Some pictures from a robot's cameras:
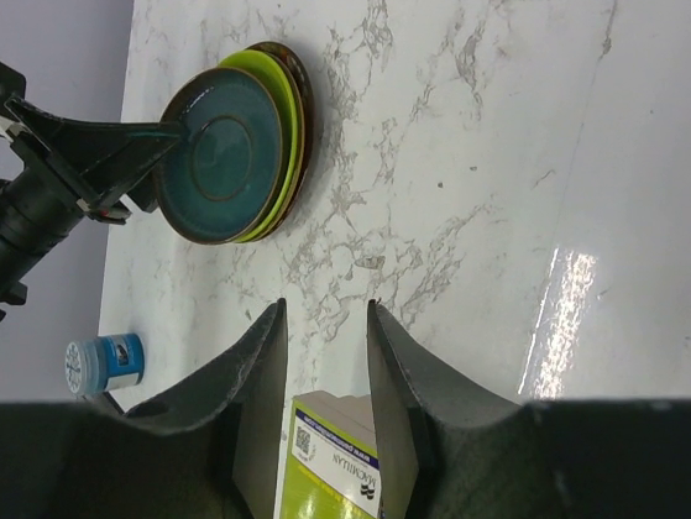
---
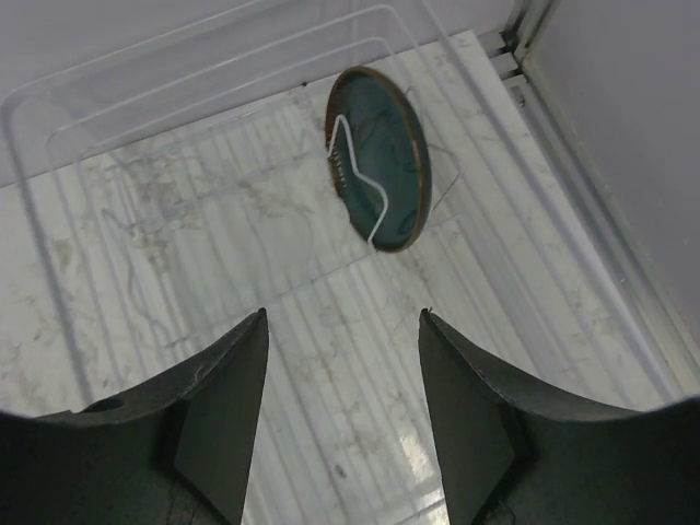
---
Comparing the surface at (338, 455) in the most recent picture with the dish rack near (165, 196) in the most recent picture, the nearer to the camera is the surface at (338, 455) in the most recent picture.
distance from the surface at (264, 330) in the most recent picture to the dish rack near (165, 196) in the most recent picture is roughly 30.3 cm
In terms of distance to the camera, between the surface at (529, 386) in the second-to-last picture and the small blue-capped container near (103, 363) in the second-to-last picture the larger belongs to the small blue-capped container near (103, 363) in the second-to-last picture.
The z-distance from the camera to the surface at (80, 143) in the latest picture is 38.5 cm.
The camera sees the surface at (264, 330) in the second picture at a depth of 14.1 cm.
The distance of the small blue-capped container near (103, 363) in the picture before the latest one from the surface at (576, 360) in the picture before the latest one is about 49.7 cm.
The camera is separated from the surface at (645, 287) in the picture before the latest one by 21.2 cm.
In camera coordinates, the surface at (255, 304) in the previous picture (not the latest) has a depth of 41.2 cm.
